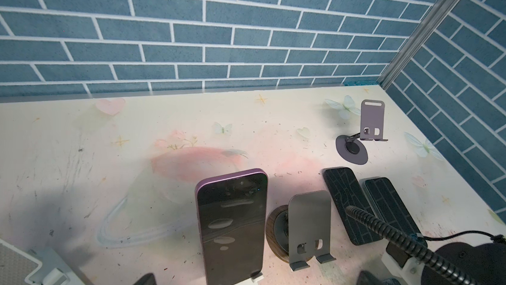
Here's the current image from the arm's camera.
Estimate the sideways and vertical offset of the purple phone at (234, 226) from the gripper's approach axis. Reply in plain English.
It's 0.023 metres left and 0.062 metres down.

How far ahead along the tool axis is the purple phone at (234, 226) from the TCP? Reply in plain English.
0.093 metres forward.

